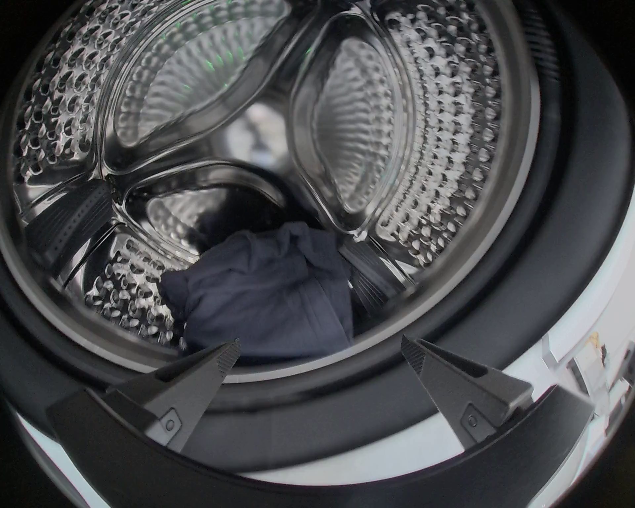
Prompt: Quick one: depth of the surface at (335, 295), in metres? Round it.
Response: It's 0.14 m away.

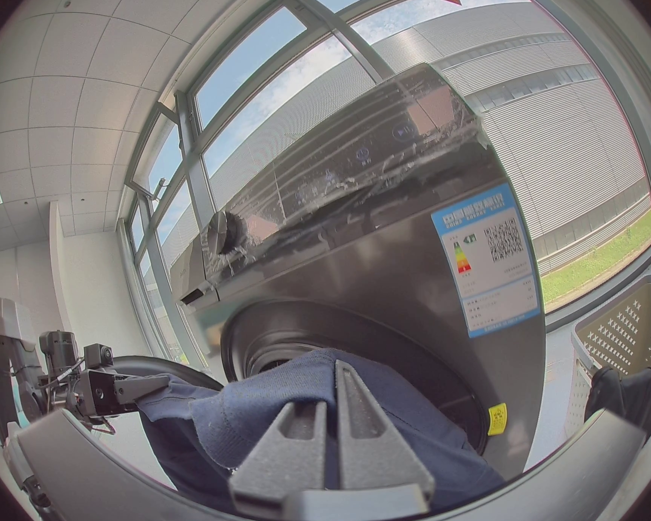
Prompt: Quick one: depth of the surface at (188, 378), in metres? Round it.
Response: It's 0.29 m away.

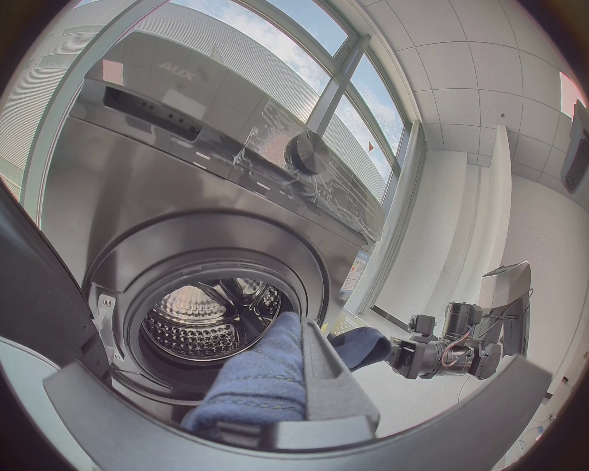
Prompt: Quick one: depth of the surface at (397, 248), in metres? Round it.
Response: It's 1.97 m away.

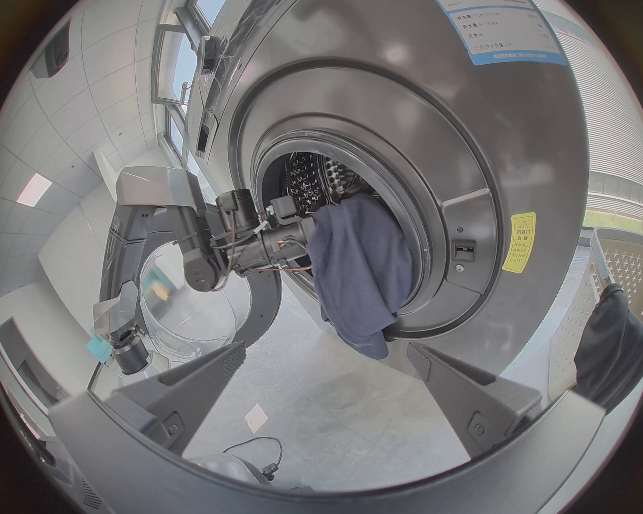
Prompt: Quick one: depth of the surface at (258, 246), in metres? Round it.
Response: It's 0.23 m away.

